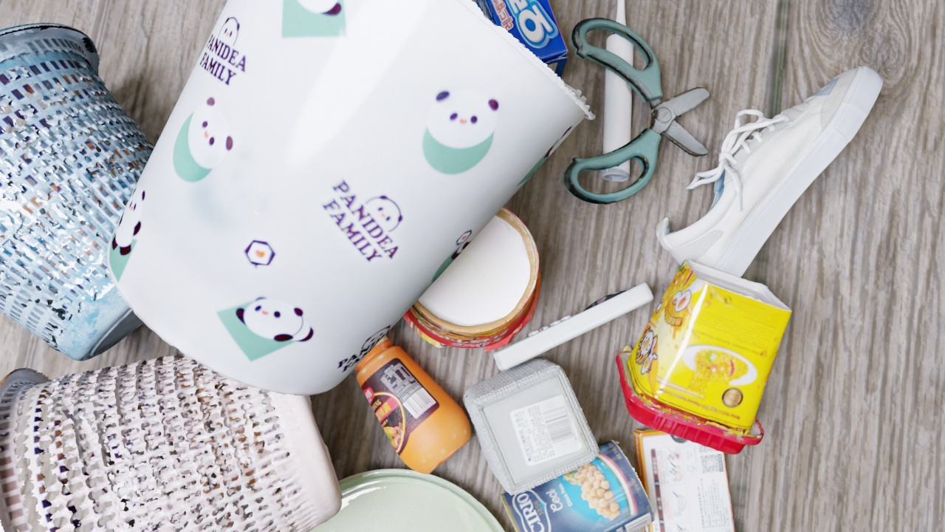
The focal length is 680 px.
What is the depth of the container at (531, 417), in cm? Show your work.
Endpoints: (504, 371), (553, 479)
Physical size: about 9.9 cm
Size in pixels = sqrt((553 - 504)^2 + (479 - 371)^2) = 119 px
Distance from the camera = focal length * physical size / size in pixels = 680 * 9.9 / 119 = 56.6 cm
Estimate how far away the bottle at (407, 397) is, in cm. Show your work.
Endpoints: (366, 354), (452, 455)
Physical size: about 11.6 cm
Size in pixels = sqrt((452 - 366)^2 + (455 - 354)^2) = 133 px
Distance from the camera = focal length * physical size / size in pixels = 680 * 11.6 / 133 = 59.3 cm
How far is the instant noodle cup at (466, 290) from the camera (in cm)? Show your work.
Endpoints: (528, 228), (425, 341)
Physical size: about 13.1 cm
Size in pixels = sqrt((528 - 425)^2 + (341 - 228)^2) = 153 px
Distance from the camera = focal length * physical size / size in pixels = 680 * 13.1 / 153 = 58.2 cm
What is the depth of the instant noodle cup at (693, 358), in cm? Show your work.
Endpoints: (728, 273), (675, 435)
Physical size: about 14.2 cm
Size in pixels = sqrt((728 - 675)^2 + (435 - 273)^2) = 170 px
Distance from the camera = focal length * physical size / size in pixels = 680 * 14.2 / 170 = 56.8 cm
